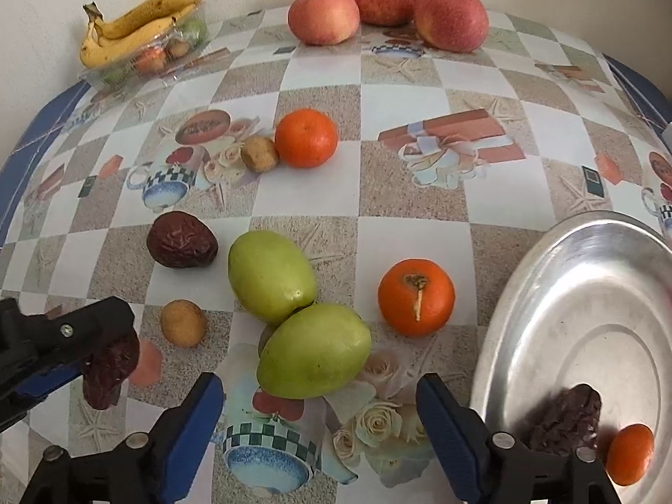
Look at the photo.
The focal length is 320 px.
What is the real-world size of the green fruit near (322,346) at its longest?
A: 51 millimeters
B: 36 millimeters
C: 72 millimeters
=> A
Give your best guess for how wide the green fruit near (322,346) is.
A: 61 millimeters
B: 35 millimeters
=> B
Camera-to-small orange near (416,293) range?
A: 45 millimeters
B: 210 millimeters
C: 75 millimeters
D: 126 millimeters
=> D
